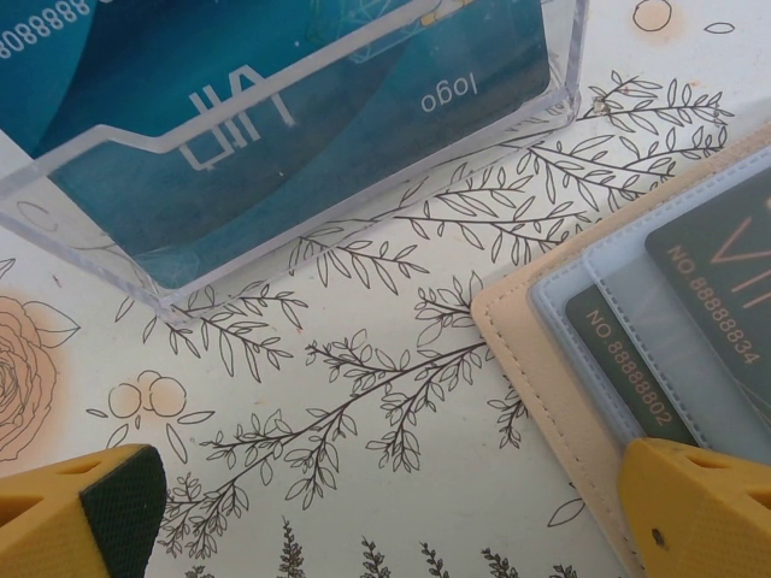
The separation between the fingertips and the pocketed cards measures 5 cm.
